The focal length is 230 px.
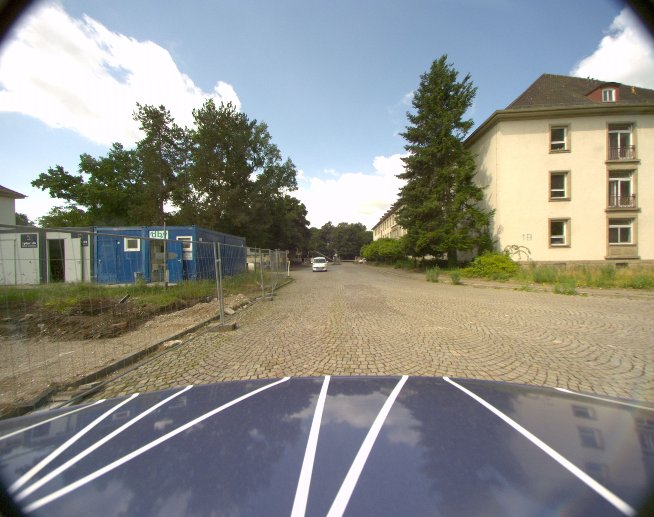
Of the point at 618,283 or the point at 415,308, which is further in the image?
the point at 618,283

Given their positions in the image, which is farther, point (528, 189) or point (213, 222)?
point (213, 222)

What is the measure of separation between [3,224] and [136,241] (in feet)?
104

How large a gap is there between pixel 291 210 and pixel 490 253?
48.7 meters

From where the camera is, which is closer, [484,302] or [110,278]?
[484,302]

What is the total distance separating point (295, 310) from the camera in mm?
7624

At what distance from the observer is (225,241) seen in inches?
534

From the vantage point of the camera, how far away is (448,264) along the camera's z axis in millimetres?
19648

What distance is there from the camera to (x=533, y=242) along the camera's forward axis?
17.2 meters

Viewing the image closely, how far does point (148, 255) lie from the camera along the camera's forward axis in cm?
1069

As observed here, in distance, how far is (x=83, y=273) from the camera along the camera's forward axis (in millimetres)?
10807

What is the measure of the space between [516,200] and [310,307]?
1840 centimetres

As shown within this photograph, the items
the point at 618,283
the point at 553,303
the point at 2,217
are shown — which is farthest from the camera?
the point at 2,217

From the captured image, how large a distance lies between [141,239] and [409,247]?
18000mm

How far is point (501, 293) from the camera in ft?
32.9

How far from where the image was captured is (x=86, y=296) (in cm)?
798

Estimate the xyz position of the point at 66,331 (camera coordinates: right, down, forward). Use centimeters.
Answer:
(-631, 170, 555)

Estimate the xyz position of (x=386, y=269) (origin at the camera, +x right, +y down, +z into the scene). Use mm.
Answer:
(7685, 1119, 30379)

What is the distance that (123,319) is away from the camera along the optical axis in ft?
20.5

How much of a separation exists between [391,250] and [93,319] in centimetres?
3384

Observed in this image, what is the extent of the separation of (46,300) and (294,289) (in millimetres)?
8929

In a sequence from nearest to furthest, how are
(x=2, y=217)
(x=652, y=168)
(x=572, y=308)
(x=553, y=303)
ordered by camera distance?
(x=572, y=308) → (x=553, y=303) → (x=652, y=168) → (x=2, y=217)

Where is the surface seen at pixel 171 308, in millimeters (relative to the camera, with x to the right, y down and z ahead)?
(-5223, 1593, 7660)
